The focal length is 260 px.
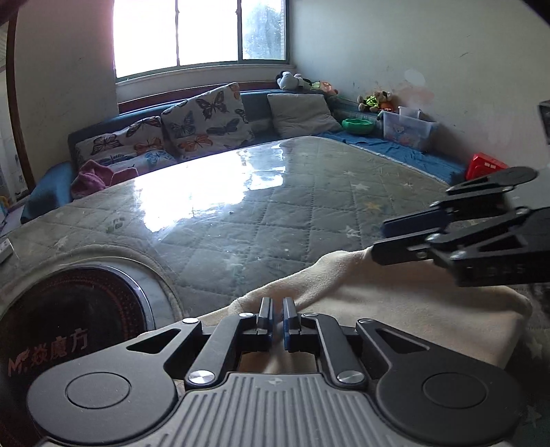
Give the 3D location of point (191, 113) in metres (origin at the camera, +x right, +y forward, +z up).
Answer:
(-0.577, 1.498, 0.867)

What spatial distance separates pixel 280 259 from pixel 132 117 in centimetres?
171.2

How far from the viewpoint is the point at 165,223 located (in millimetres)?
288

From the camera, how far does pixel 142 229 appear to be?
0.919ft

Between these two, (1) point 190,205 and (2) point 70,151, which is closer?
(1) point 190,205

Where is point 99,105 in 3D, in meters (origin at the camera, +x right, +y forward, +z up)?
(-1.217, 1.251, 0.938)

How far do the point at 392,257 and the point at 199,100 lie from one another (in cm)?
176.4

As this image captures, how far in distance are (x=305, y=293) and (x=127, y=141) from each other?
63.82 inches

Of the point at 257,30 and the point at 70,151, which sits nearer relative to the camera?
the point at 70,151

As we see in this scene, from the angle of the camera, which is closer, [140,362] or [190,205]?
[140,362]

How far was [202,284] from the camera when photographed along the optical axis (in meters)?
0.208

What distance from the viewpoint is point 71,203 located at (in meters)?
0.354

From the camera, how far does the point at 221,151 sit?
1611mm

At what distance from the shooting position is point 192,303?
0.192m

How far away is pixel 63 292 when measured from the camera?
0.194 meters

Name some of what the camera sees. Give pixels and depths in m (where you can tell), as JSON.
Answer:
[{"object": "wide window", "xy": [203, 34]}, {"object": "glass-topped quilted counter", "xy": [261, 206]}, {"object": "blue sofa", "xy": [265, 103], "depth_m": 1.855}, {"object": "folded cream fleece garment", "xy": [395, 309], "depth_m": 0.162}, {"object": "round black cooktop", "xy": [72, 306], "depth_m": 0.181}]

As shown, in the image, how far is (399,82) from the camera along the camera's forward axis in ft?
5.536

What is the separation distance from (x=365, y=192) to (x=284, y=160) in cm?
17.5
